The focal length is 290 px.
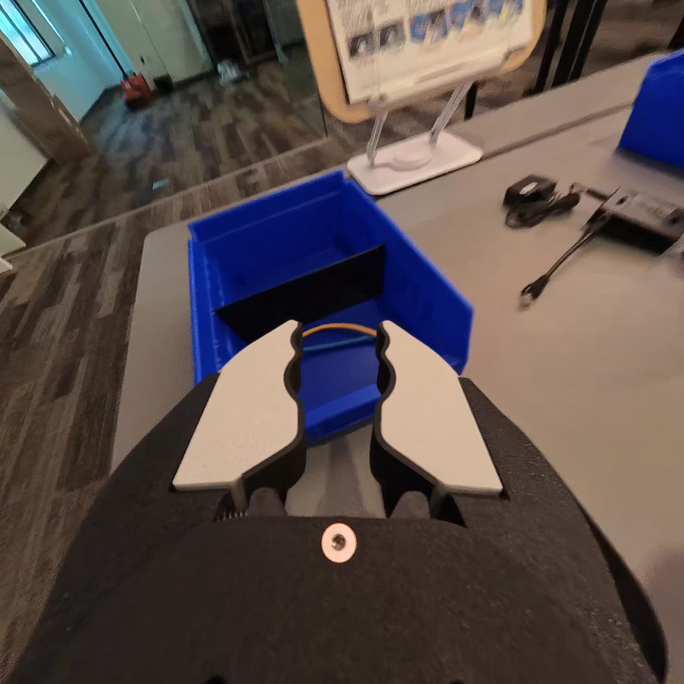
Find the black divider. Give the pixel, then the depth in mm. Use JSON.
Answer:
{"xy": [303, 292], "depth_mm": 319}

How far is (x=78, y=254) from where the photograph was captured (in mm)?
2202

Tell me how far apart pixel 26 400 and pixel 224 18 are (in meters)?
6.276

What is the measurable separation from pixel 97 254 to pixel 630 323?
2.883 metres

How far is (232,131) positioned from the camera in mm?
3244

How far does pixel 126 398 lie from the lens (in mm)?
348

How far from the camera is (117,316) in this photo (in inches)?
64.91

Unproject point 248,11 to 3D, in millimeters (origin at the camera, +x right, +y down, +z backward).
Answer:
(-1477, -5192, -4515)

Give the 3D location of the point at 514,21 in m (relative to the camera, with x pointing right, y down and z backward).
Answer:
(0.240, -0.444, -0.398)

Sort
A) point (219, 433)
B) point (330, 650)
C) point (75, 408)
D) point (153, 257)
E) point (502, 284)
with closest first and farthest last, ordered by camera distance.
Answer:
1. point (330, 650)
2. point (219, 433)
3. point (502, 284)
4. point (153, 257)
5. point (75, 408)

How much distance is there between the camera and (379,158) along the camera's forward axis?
1.905ft

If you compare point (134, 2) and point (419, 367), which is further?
point (134, 2)

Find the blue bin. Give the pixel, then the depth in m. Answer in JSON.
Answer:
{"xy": [429, 269], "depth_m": 0.245}

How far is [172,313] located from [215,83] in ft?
21.545

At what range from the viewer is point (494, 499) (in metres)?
0.061

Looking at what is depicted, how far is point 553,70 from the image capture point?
2439 millimetres

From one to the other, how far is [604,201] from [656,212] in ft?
0.180

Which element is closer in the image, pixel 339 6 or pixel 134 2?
pixel 339 6

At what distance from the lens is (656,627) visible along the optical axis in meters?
0.163
